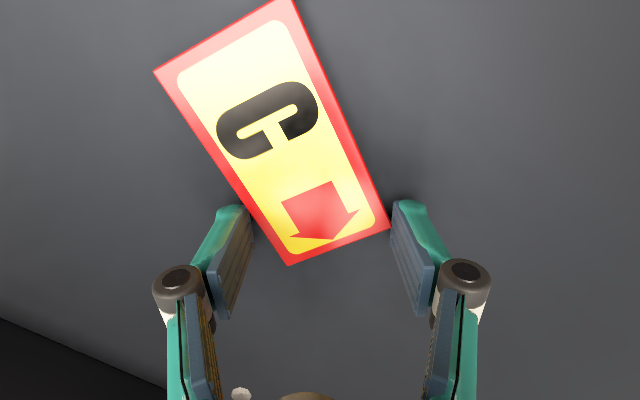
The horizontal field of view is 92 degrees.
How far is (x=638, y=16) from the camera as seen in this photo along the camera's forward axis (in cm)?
10.6

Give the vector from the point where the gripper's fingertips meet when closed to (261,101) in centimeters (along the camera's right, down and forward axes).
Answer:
(-2.2, -5.3, -2.2)

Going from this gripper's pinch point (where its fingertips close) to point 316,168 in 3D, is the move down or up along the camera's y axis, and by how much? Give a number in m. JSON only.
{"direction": "up", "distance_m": 0.029}

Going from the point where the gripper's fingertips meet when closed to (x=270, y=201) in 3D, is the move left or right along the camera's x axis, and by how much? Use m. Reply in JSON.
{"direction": "left", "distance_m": 0.022}

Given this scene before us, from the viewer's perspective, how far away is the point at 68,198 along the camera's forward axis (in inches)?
5.63

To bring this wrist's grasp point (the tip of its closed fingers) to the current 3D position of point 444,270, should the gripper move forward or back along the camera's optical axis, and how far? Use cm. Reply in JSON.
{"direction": "back", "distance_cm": 3.9}

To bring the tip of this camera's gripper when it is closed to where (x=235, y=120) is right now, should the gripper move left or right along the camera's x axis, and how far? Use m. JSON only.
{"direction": "left", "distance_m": 0.032}

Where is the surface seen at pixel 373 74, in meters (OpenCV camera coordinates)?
(0.020, -0.047, 0.115)

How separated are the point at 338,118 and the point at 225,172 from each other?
5.1 centimetres

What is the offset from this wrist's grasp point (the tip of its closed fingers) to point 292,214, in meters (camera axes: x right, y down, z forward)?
(-0.013, -0.010, 0.002)

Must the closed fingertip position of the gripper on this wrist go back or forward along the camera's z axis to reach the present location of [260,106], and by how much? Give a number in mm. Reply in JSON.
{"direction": "back", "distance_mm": 21}

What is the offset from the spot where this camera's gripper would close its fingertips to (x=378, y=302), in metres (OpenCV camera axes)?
(0.033, 0.042, 0.040)

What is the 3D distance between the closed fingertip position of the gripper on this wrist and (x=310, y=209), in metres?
0.01

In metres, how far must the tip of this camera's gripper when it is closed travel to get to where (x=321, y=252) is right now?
0.01

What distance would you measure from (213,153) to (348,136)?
5.4cm

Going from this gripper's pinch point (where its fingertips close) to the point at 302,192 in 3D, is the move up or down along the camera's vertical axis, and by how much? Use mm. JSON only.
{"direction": "up", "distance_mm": 20}

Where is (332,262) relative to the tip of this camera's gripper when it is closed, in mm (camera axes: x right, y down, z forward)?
(6, 16, 26)

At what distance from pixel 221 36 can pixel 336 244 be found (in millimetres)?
96

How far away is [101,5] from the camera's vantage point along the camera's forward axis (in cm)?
10.5

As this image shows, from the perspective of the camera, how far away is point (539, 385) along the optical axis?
21.5 centimetres
